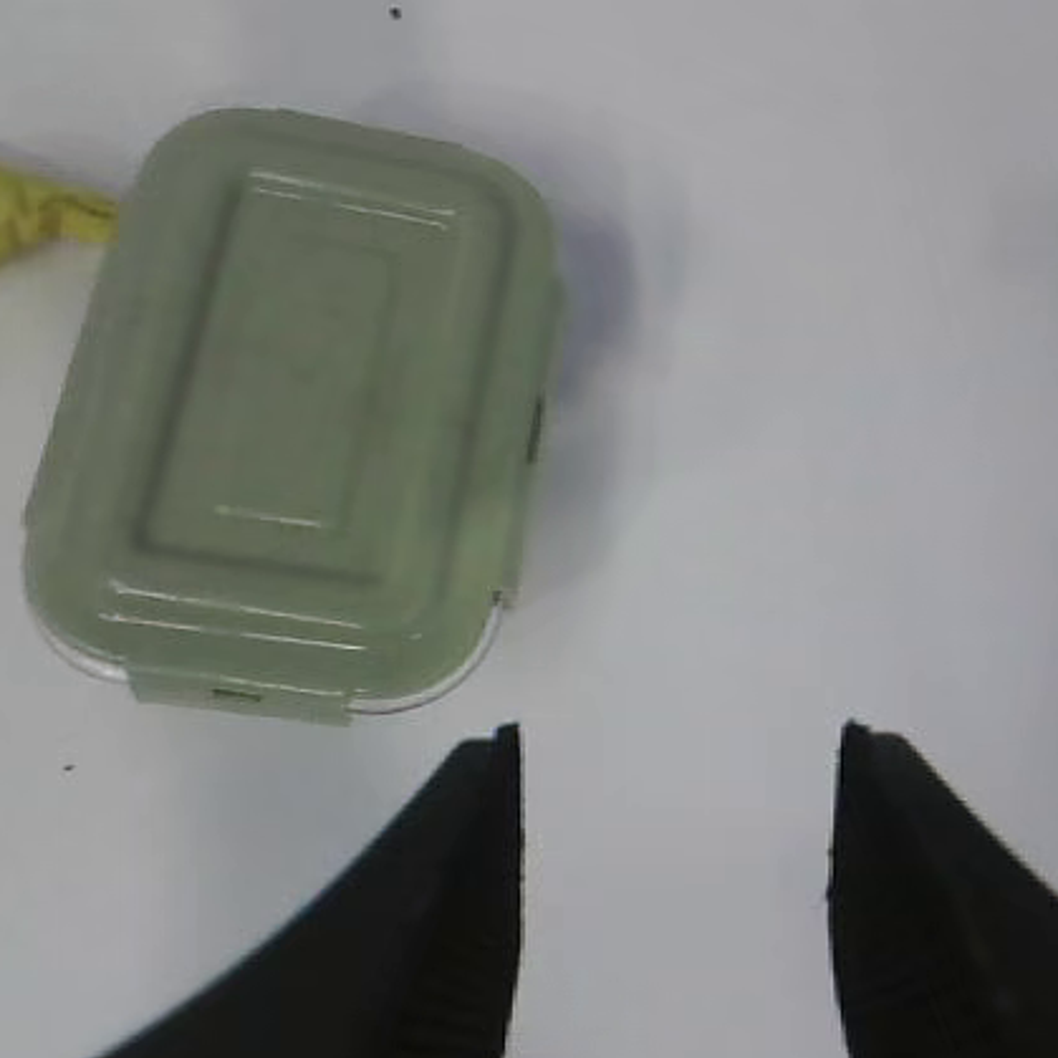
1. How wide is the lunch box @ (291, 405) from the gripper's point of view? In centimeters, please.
Approx. 10.4 centimeters.
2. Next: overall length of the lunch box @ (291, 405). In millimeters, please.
Approx. 145 millimeters.
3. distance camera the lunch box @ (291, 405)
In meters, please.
Approx. 0.278 meters.
